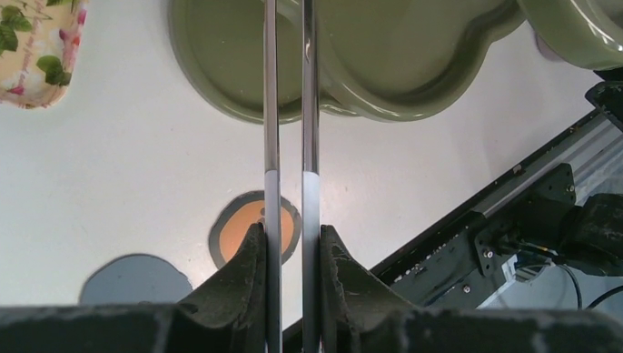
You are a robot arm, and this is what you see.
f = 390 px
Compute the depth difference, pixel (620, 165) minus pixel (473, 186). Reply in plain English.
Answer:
Around 135 mm deeper.
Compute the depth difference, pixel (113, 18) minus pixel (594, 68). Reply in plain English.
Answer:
Around 134 mm deeper.
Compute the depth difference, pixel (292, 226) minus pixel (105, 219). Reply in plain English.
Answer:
Around 75 mm deeper.
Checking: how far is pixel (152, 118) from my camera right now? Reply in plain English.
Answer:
Estimated at 314 mm.
